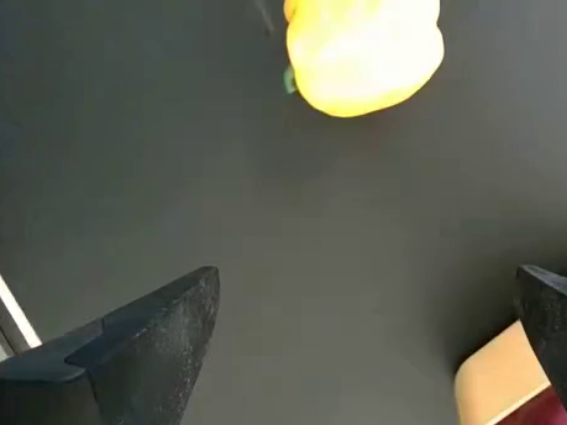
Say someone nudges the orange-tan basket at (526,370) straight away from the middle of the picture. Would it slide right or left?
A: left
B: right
B: right
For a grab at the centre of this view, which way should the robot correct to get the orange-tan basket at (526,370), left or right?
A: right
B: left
A: right
